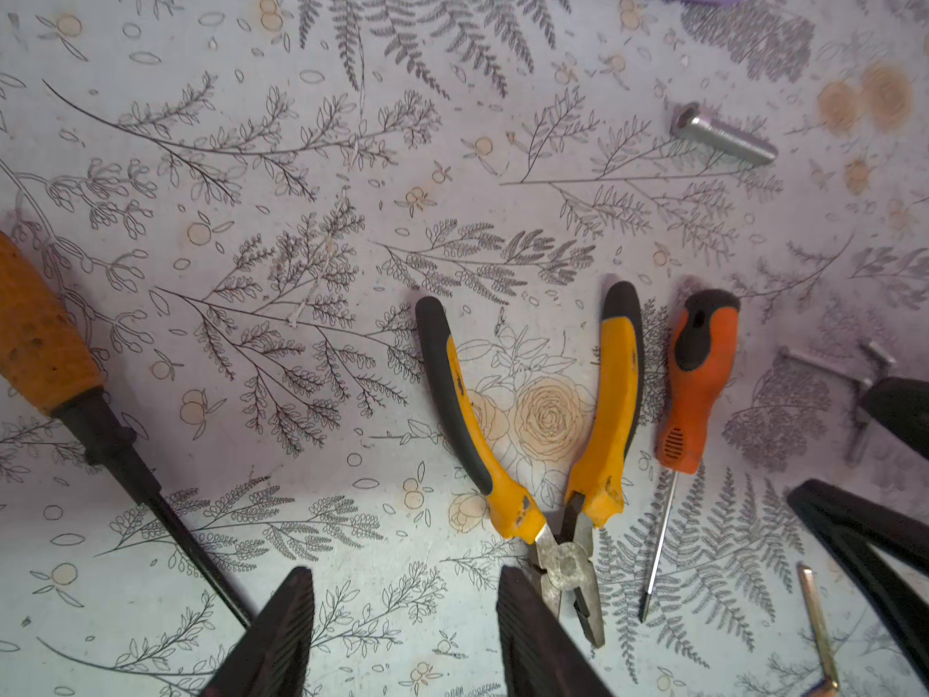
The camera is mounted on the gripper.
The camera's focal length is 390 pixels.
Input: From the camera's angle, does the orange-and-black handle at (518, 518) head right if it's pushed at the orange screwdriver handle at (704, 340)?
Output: Yes.
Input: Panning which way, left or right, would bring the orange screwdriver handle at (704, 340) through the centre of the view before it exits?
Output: Right.
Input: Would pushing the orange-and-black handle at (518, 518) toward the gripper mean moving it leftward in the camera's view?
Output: Yes.
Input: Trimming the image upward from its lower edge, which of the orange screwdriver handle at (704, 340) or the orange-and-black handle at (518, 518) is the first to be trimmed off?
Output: The orange-and-black handle.
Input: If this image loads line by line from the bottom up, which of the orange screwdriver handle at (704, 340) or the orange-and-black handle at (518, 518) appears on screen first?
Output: The orange-and-black handle.
